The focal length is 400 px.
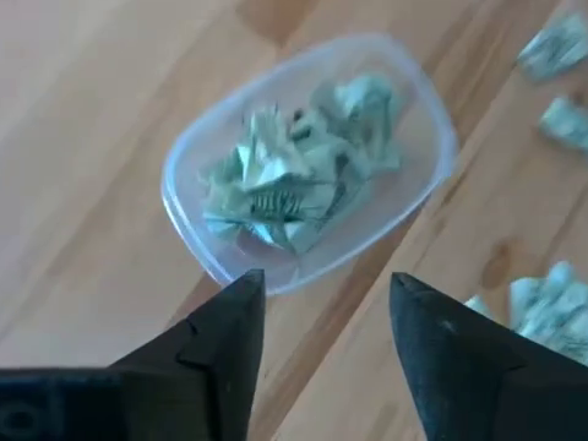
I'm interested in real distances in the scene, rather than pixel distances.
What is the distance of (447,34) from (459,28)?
1.1cm

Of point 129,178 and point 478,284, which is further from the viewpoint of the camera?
point 478,284

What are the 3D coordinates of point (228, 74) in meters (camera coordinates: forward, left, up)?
(0.240, 0.039, 0.088)

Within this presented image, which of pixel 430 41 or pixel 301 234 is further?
pixel 430 41

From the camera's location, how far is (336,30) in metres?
0.253

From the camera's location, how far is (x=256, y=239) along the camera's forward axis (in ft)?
0.770

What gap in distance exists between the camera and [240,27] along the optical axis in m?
0.243

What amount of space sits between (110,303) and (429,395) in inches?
7.50

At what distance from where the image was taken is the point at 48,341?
0.214m

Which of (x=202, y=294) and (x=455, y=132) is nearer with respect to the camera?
(x=202, y=294)

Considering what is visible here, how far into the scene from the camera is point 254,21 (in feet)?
0.803

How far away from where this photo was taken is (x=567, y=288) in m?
0.254

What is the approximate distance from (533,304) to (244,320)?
24.2 centimetres

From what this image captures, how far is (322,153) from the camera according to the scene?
0.215 m

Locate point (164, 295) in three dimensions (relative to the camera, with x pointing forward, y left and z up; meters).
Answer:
(0.225, 0.073, -0.043)

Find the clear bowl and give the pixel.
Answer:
(306, 159)

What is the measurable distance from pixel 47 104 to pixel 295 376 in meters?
0.211

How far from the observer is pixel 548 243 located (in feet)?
0.871
